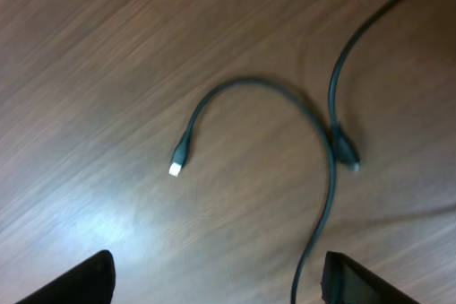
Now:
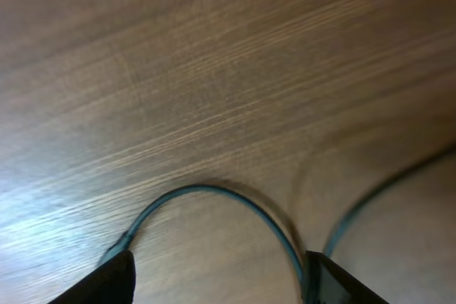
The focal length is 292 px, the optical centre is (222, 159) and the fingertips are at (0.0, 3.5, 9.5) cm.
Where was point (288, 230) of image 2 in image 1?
[302, 98]
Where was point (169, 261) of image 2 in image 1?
[221, 147]
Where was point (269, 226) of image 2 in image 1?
[287, 99]
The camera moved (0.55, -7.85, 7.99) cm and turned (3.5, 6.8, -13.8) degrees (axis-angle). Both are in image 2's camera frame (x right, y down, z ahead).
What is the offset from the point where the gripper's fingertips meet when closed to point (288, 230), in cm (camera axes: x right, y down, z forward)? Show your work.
Match in image 1: (302, 98)
Lens distortion: small
Corrected for the turn = (302, 98) rotated by (-3.5, -6.8, 13.8) degrees = (275, 134)
Shift in y = 134 − 230 = -96 px
Pixels from centre = 134 − 159 = -25 px
Depth = (focal length × move down − pixels from centre × move ahead) ÷ shift = (292 × (-7.85) − (-25) × 7.99) ÷ (-96) = (-2292.2 − (-199.75)) ÷ (-96) = -2092.45 ÷ (-96) = 21.8 cm
Right of the camera = (x − centre x) × depth ÷ focal length = (288 − 222) × 21.8 ÷ 292 = 4.9 cm
Down from the camera = (y − centre y) × depth ÷ focal length = (230 − 159) × 21.8 ÷ 292 = 5.3 cm
From the fingertips = (right, down, depth) − fingertips = (4.9, 5.3, 21.8) − (0.0, 3.5, 9.5) = (4.9, 1.8, 12.3) cm
If I closed now, would that point be between the fingertips? no
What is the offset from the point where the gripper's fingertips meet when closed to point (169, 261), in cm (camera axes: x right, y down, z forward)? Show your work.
Match in image 1: (221, 147)
Lens distortion: small
Corrected for the turn = (221, 147) rotated by (-3.5, -6.8, 13.8) degrees = (187, 161)
Shift in y = 161 − 261 = -100 px
Pixels from centre = 161 − 159 = 2 px
Depth = (focal length × move down − pixels from centre × move ahead) ÷ shift = (292 × (-7.85) − 2 × 7.99) ÷ (-100) = (-2292.2 − 15.98) ÷ (-100) = -2308.18 ÷ (-100) = 23.1 cm
Right of the camera = (x − centre x) × depth ÷ focal length = (169 − 222) × 23.1 ÷ 292 = -4.2 cm
Down from the camera = (y − centre y) × depth ÷ focal length = (261 − 159) × 23.1 ÷ 292 = 8.1 cm
From the fingertips = (right, down, depth) − fingertips = (-4.2, 8.1, 23.1) − (0.0, 3.5, 9.5) = (-4.2, 4.6, 13.6) cm
If I closed now, would that point be between the fingertips? no
